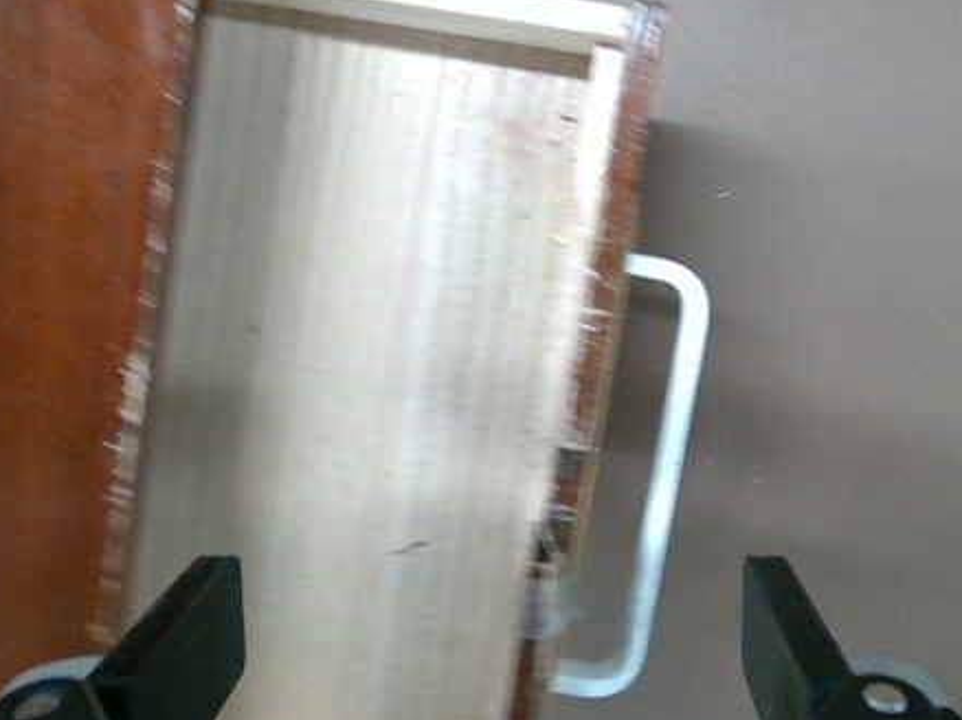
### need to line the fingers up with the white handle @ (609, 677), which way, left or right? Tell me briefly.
Right for the white handle @ (609, 677).

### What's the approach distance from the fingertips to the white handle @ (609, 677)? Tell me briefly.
Roughly 14.3 centimetres.

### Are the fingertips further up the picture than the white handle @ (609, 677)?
Yes.

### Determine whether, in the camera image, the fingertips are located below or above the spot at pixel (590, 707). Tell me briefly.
In the camera image, the fingertips are above the spot at pixel (590, 707).

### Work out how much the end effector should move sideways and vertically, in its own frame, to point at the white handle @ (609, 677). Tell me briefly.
The gripper should go 3.2 centimetres right and 10.5 centimetres down.

